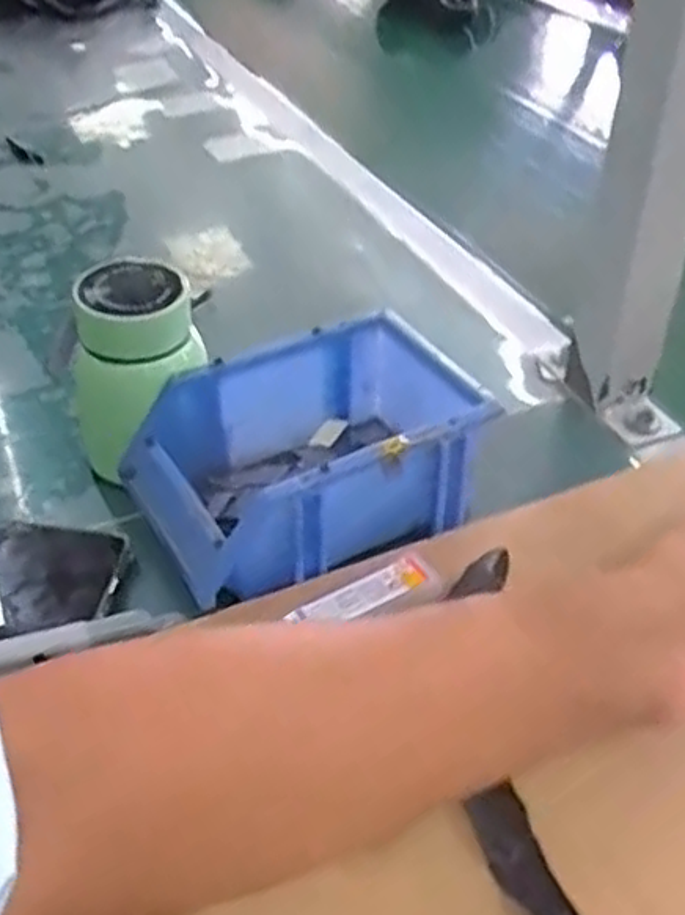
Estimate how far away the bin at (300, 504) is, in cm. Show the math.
Edges: (145, 518), (490, 394)
Real span ~ 20.3 cm
Span in the image = sqrt((490 - 145)**2 + (518 - 394)**2) = 367 px
Focal length ~ 950 px
Depth = focal length * real span / span in the image = 950 * 20.3 / 367 = 52.5 cm
